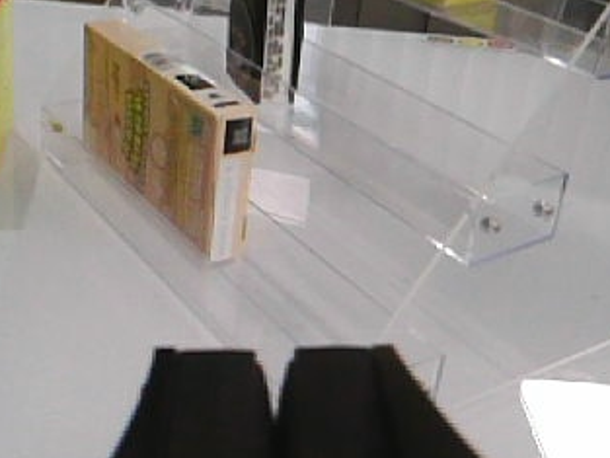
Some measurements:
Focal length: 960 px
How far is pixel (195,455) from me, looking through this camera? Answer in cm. 9.3 cm
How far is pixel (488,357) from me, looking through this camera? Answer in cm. 46.2 cm
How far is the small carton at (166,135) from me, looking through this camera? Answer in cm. 50.1 cm
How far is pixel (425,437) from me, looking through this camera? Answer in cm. 9.4 cm
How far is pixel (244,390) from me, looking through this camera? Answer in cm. 10.4 cm
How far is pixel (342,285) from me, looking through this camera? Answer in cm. 50.2 cm
